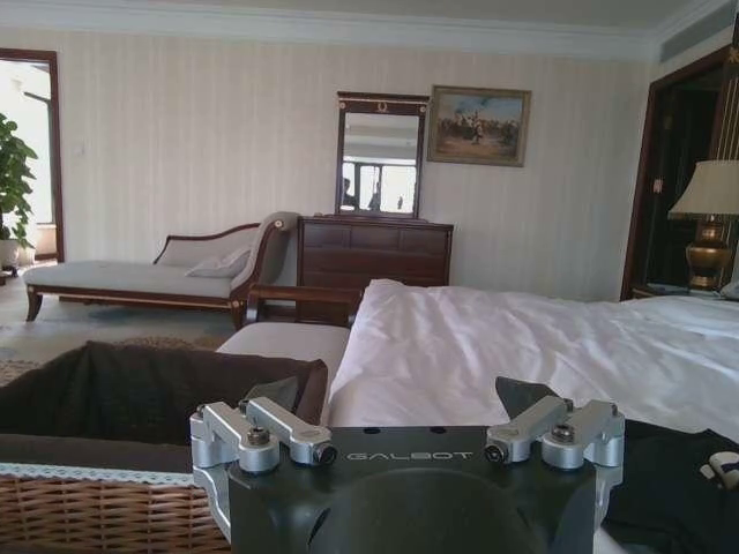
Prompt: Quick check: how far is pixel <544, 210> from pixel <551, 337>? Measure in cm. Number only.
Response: 281.8

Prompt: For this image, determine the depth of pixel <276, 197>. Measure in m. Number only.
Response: 3.691

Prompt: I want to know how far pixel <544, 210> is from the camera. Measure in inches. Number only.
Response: 146.1

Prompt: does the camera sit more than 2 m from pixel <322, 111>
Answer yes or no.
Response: yes

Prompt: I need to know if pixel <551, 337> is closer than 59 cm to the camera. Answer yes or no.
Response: no

